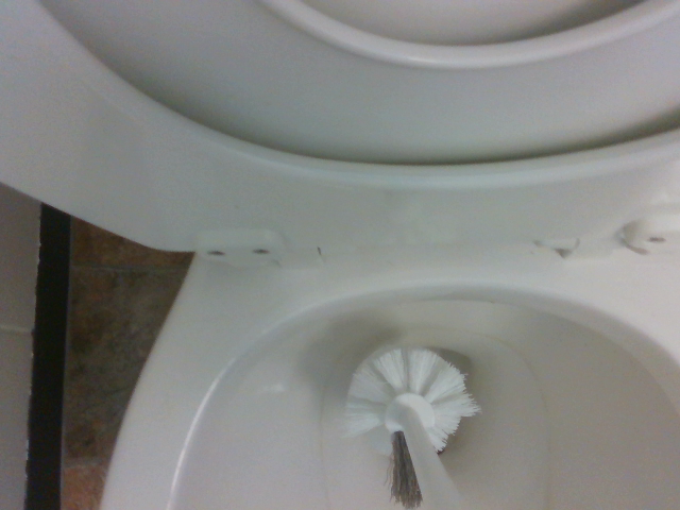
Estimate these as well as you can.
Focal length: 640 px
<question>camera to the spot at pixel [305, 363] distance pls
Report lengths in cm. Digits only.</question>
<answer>42.3</answer>
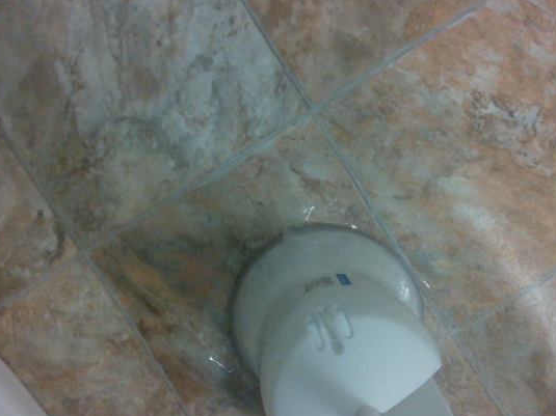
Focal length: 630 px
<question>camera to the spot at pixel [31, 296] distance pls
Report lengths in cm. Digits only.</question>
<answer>46.2</answer>
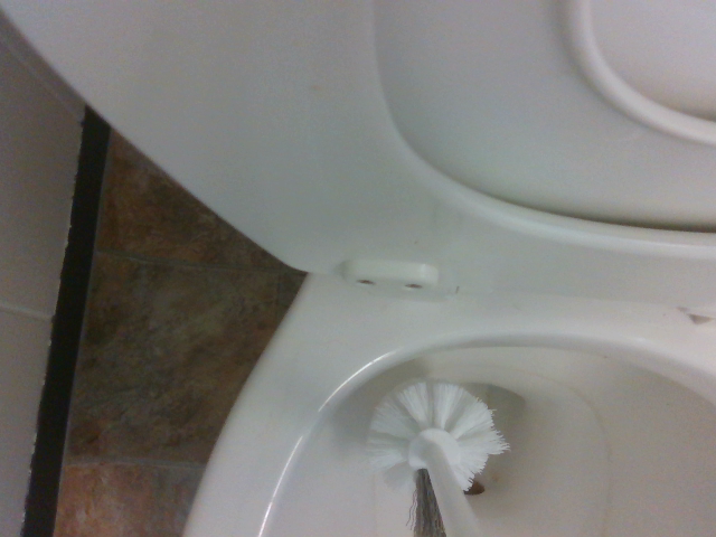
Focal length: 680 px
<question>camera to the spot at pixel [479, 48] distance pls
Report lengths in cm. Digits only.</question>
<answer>16.0</answer>
